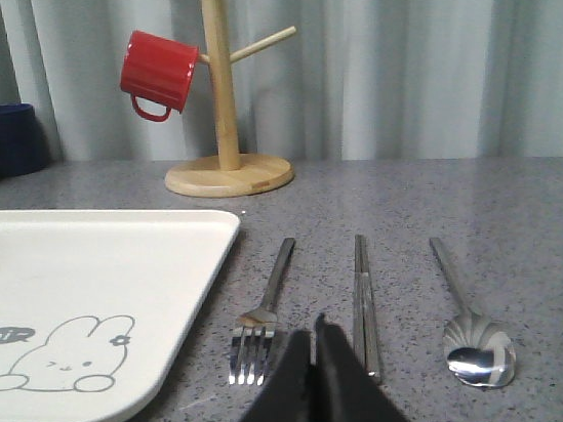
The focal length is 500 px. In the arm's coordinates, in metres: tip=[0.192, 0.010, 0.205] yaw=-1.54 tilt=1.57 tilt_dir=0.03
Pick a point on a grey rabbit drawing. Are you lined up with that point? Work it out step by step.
Grey rabbit drawing: at (79, 359)
Spot straight below the gripper: below the image
Gap right in the image: about -0.136 m
Gap up in the image: about 0.138 m
Image right, in the arm's axes = (cos(yaw), sin(yaw)) = (cos(-1.54), sin(-1.54)) = (0.031, -1.000)
Image up, in the arm's axes = (-sin(yaw), cos(yaw)) = (1.000, 0.031)
Move = gap right * image right + gap up * image up = -0.136 * (0.031, -1.000) + 0.138 * (1.000, 0.031) = (0.134, 0.140) m
Target = tip + move = (0.192, 0.010) + (0.134, 0.140) = (0.326, 0.150) m
Length of the move = sqrt(0.134^2 + 0.140^2) = 0.194 m
Lined up (within 0.02 m)? 0.194 >= 0.02, so no
